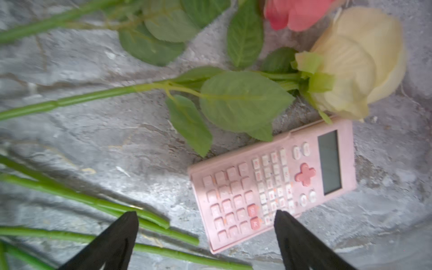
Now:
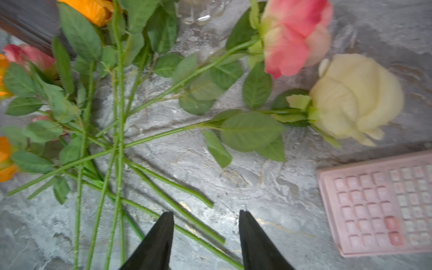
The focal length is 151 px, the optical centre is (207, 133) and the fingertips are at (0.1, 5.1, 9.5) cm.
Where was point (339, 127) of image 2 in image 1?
[341, 101]
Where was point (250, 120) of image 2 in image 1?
[244, 83]
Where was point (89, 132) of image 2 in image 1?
out of view
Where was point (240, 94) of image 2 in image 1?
[224, 42]
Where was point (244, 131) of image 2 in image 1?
[236, 100]
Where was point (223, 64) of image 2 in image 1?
out of view
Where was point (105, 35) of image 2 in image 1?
out of view
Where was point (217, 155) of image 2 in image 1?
[196, 133]
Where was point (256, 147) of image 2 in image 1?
[254, 125]
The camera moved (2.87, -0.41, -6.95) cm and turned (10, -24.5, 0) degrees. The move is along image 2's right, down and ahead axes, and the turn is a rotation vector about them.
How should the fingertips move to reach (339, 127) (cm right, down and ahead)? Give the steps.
Same point in image 1: (341, 101)
Lens distortion: small
With the camera's turn undone = (341, 101) rotated by (-10, 24.5, 0) degrees = (535, 114)
Parallax in x = 535 - 339 = 196 px
Pixels from centre = 535 - 207 = 328 px
Depth = (focal length × move right - pixels from centre × move ahead) / parallax = (151 × 2.87 - 328 × (-6.95)) / 196 = (433.37 - (-2279.6)) / 196 = 2712.97 / 196 = 13.8 cm
Right of the camera = (x - centre x) × depth / focal length = (339 - 207) × 13.8 / 151 = 12.1 cm
Down from the camera = (y - centre y) × depth / focal length = (127 - 133) × 13.8 / 151 = -0.5 cm
Offset = (right, down, depth) - fingertips = (12.1, -0.5, 13.8) - (0.1, 5.1, 9.5) = (12.0, -5.6, 4.3) cm
Between the fingers? no
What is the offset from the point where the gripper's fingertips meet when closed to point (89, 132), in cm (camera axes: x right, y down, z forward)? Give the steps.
Same point in image 1: out of view, so can't triangulate
Depth by eye ≈ 23.6 cm
Right of the camera ≈ -18.4 cm
Down from the camera ≈ 0.0 cm
Offset = (right, down, depth) - fingertips = (-18.4, 0.0, 23.6) - (0.1, 5.1, 9.5) = (-18.5, -5.1, 14.1) cm
Between the fingers? no
